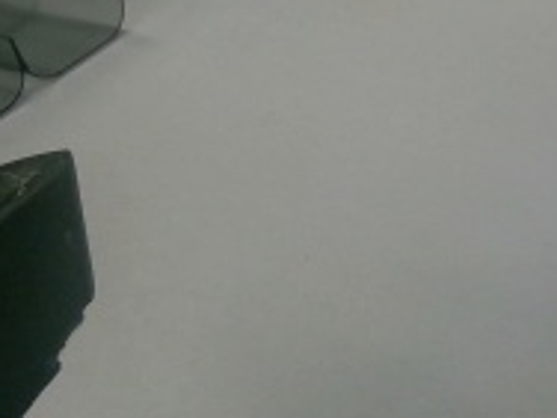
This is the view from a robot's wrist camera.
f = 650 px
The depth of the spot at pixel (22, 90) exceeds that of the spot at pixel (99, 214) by 6.3 centimeters.
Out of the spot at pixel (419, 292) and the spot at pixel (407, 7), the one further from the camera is the spot at pixel (407, 7).
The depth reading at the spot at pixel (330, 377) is 15.2 centimeters.
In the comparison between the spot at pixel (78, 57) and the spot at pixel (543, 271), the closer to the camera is the spot at pixel (543, 271).
